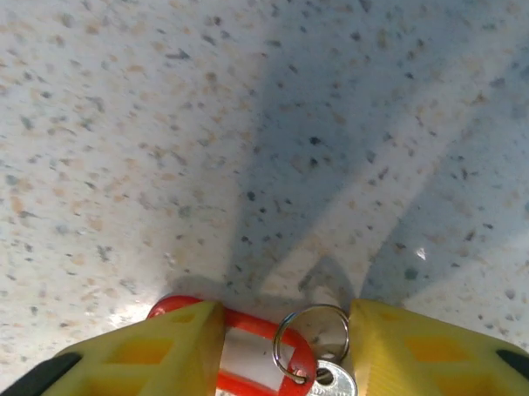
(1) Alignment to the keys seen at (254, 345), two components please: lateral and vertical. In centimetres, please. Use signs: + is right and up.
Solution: [-0.9, -0.9]
